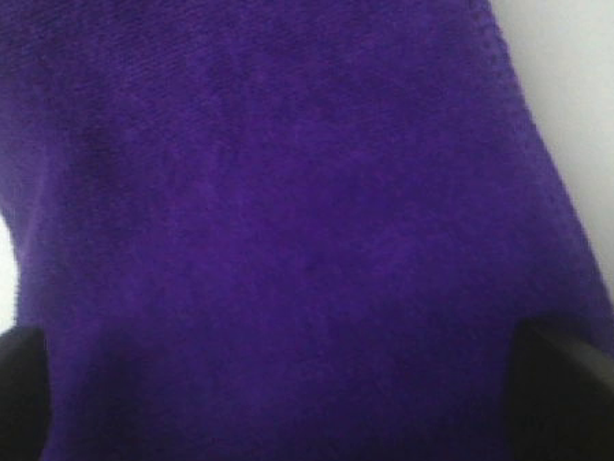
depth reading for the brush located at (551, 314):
brush not visible
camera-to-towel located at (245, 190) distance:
131mm
